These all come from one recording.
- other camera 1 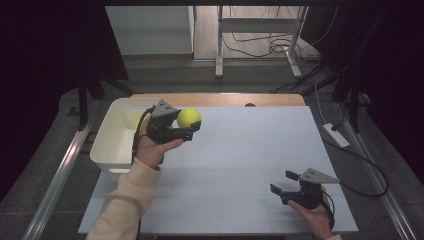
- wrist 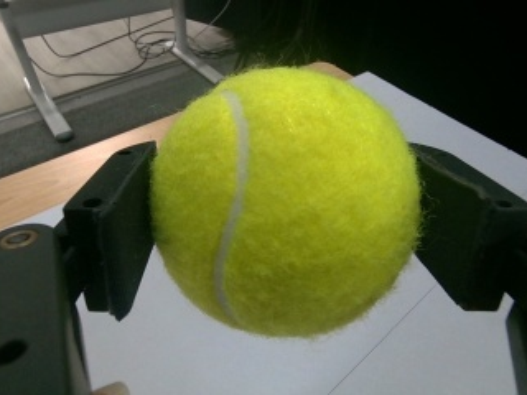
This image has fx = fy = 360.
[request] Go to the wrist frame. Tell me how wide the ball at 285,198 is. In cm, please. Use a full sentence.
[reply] The true width of the ball at 285,198 is 6.8cm.
